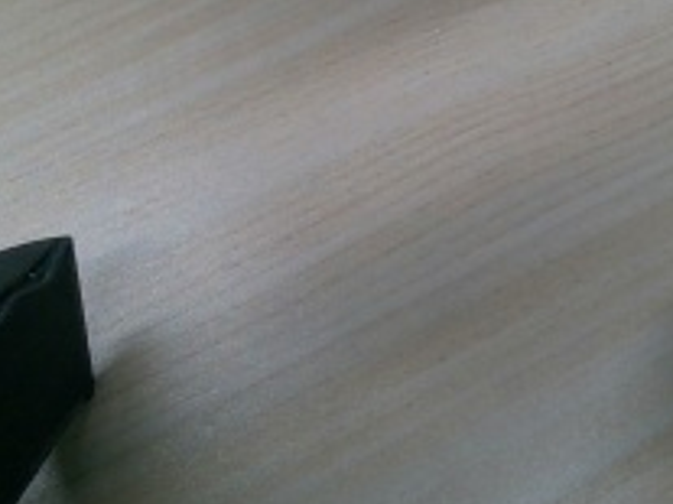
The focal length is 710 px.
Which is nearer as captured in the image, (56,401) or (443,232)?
(56,401)

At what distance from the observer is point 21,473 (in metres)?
0.08

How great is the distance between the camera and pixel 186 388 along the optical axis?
0.343ft

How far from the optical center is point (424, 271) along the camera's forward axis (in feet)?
0.36

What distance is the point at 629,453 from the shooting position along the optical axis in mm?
98

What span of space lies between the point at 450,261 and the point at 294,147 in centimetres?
3.3

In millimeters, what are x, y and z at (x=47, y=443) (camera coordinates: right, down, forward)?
(-32, 21, 81)

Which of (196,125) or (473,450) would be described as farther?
(196,125)

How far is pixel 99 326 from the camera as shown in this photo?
109 mm

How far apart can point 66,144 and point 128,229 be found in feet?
0.07

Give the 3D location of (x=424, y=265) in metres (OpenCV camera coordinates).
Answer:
(0.014, 0.002, 0.110)

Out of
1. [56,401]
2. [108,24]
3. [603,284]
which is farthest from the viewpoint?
[108,24]

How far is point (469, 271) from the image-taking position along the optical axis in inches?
4.30

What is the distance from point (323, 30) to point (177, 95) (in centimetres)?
2.9

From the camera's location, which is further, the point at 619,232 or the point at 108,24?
the point at 108,24

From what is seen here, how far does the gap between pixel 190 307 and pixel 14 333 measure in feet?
0.12

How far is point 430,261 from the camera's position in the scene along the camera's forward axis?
0.361 feet

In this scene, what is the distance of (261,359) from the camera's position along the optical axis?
106 millimetres

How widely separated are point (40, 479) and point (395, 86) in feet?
0.27

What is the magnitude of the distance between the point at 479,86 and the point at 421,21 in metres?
0.02

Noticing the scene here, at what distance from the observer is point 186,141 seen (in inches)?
4.74

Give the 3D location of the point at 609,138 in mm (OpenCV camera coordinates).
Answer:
(46, -19, 117)

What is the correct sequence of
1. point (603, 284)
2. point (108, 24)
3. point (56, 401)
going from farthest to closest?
point (108, 24), point (603, 284), point (56, 401)
